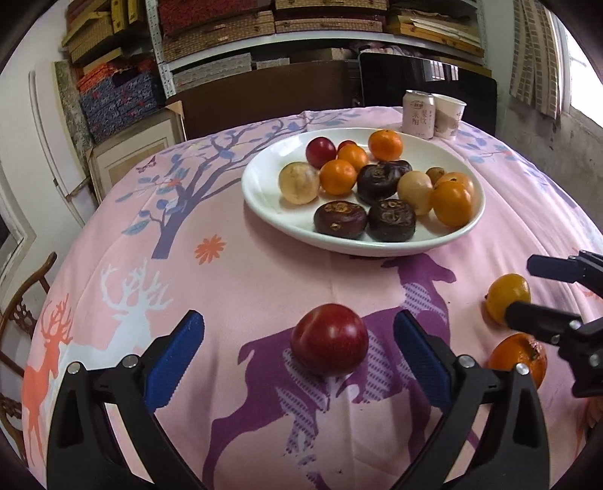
Prompt: The surface at (185, 119) farther than the surface at (253, 149) by, in cm? Answer in a sentence.
Response: The surface at (185, 119) sits 52.3 cm further back.

Prompt: The surface at (430, 420) farther than the surface at (131, 415) by, in cm? Answer in a sentence.
Response: The surface at (430, 420) sits 4.8 cm further back.

Prompt: The surface at (226, 56) farther than the surface at (124, 231) by, in cm? Answer in a sentence.
Response: The surface at (226, 56) sits 53.7 cm further back.

Prompt: Quick one: depth of the surface at (208, 86), in cm? Tell me briefly.
Response: 83.5 cm from the camera.

Prompt: How much is the distance from the surface at (208, 86) to the surface at (185, 119), in cm? Answer in a sentence.
Response: It's about 19.1 cm.

